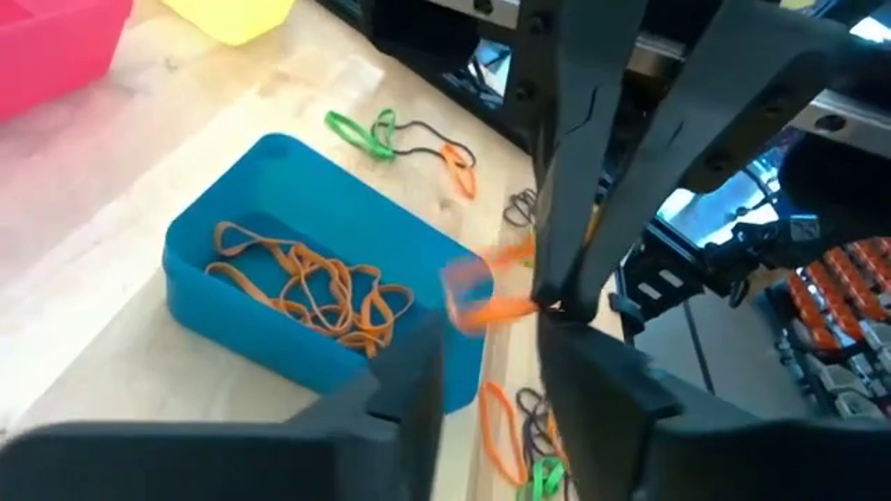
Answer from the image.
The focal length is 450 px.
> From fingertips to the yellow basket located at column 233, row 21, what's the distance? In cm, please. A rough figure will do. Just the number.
43
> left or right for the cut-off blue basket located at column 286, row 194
left
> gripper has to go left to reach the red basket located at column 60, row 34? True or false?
True.
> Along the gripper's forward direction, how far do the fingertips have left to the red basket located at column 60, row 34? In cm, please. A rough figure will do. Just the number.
19
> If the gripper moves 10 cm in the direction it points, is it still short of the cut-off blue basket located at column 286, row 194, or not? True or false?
True.
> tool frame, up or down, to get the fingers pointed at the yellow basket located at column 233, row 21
up
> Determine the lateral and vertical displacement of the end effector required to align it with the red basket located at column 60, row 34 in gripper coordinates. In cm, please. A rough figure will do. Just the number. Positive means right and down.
-23, -9
